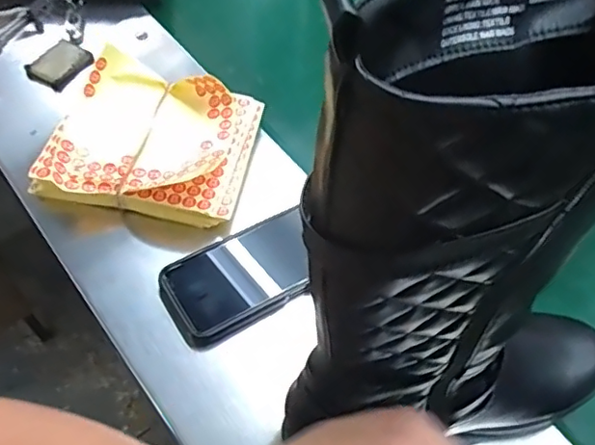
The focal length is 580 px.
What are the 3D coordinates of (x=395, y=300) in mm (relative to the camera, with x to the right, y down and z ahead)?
(39, 31, 230)

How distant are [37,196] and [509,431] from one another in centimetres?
46.5

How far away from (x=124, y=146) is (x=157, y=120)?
42mm

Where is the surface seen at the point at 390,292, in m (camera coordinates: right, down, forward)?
(0.036, 0.027, 0.222)

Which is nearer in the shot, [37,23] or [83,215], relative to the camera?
[83,215]

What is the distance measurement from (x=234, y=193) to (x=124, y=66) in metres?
0.173

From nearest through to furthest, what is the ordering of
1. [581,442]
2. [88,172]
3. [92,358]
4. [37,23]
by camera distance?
1. [581,442]
2. [88,172]
3. [37,23]
4. [92,358]

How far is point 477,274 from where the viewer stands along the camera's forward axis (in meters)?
0.232

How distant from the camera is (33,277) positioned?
4.418 feet

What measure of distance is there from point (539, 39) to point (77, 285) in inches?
16.25

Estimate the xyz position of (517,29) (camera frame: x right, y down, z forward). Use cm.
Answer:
(8.1, -7.1, 22.3)

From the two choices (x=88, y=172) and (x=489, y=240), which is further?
(x=88, y=172)

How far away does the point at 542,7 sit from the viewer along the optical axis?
0.226m

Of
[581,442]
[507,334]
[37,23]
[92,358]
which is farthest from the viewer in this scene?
[92,358]

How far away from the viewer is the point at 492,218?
19.0 centimetres

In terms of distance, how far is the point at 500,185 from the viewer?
7.11 inches

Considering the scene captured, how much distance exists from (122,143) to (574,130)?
460 mm

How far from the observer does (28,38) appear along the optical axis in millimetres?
696

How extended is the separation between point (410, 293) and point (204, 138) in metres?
0.394

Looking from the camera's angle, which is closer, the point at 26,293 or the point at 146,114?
the point at 146,114

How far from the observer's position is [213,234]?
546 millimetres

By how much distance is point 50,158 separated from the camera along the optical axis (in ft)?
1.786

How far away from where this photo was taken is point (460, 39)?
213 millimetres
